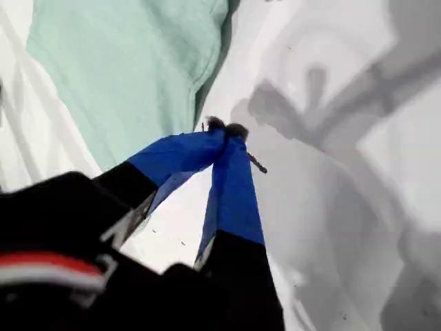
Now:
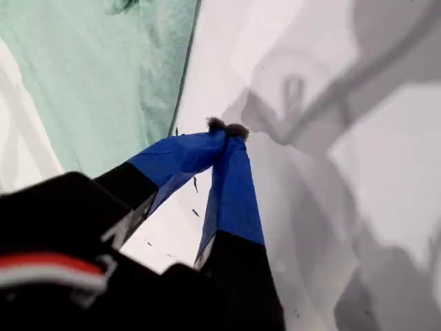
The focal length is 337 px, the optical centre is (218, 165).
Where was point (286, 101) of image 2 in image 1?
[306, 91]
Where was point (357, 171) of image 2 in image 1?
[393, 161]
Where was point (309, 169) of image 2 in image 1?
[337, 164]
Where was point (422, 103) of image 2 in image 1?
out of view
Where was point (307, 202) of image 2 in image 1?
[339, 199]
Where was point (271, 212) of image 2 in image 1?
[301, 211]
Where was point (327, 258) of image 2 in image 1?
[368, 259]
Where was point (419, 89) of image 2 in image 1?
out of view
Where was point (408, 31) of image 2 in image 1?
out of view
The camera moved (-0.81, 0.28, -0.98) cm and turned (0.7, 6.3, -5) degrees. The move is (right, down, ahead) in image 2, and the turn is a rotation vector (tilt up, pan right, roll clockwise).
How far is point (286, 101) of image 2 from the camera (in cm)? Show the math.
Same point in image 1: (306, 91)
Lens distortion: small
With the camera's turn undone = (306, 91) rotated by (-0.7, -6.3, 5) degrees = (273, 103)
Parallax in x = 273 - 286 = -13 px
Pixels from centre = 273 - 218 = 55 px
Depth = (focal length * move right - pixels from centre * move ahead) / parallax = (337 * (-0.81) - 55 * (-0.98)) / (-13) = (-272.97 - (-53.9)) / (-13) = -219.07 / (-13) = 16.9 cm
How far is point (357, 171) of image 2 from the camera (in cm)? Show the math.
Same point in image 1: (393, 161)
Lens distortion: small
With the camera's turn undone = (393, 161) rotated by (-0.7, -6.3, 5) degrees = (348, 178)
Parallax in x = 348 - 357 = -9 px, too small to triangulate
Depth: about 14.6 cm
